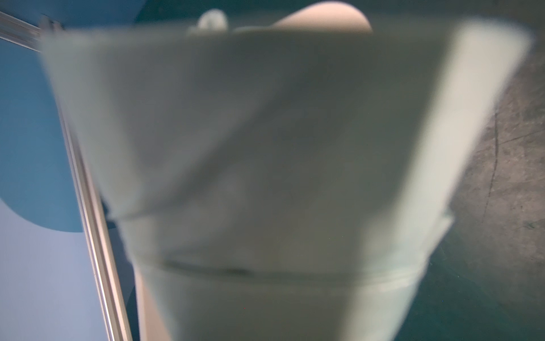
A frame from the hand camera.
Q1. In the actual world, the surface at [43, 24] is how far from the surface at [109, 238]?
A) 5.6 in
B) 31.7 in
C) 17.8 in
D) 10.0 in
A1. C)

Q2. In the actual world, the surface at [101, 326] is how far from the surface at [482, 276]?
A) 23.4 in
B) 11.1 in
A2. A)

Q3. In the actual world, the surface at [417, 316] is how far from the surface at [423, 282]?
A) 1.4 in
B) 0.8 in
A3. A)

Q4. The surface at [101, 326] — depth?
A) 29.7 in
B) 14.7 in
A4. B)

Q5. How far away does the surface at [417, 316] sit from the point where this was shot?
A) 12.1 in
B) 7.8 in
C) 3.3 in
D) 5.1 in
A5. B)

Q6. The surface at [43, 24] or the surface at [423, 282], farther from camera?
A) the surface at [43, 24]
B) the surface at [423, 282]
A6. A)

